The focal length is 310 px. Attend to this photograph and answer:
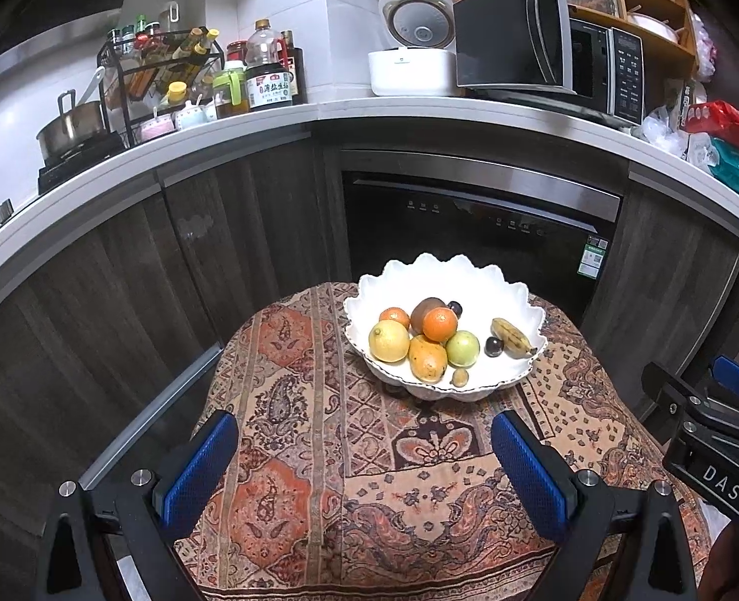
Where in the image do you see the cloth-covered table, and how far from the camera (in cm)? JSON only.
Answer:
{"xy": [318, 486], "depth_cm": 28.6}

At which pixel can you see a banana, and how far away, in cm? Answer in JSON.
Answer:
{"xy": [513, 338], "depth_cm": 38.9}

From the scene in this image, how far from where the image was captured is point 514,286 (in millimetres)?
459

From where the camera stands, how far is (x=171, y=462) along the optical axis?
6.8 centimetres

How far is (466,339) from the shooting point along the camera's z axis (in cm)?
39.2

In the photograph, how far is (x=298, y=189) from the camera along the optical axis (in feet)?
2.11

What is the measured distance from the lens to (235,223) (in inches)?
20.43

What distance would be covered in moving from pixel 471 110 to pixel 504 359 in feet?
1.35

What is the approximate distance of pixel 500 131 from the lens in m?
0.46

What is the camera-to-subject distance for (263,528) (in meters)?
0.24

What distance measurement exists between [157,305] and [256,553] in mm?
392

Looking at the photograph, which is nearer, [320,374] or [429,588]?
[429,588]

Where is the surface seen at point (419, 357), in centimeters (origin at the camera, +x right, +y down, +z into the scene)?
(6.4, 7.2, 38.6)

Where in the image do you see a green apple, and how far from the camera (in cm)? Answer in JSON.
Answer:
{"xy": [462, 349], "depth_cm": 39.0}

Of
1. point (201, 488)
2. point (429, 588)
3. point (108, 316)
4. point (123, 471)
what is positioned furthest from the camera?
point (123, 471)

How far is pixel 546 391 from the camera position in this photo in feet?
1.20

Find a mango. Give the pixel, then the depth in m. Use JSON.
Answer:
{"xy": [427, 358], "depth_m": 0.380}

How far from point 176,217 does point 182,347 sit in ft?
0.75

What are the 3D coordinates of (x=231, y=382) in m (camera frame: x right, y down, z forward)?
(-0.202, 0.118, 0.408)

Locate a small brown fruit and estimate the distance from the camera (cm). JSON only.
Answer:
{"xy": [460, 376], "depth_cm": 37.6}

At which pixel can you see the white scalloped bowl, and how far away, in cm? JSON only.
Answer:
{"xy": [469, 295], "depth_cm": 50.5}

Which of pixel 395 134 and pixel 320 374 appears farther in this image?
pixel 395 134

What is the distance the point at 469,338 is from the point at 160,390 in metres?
0.52
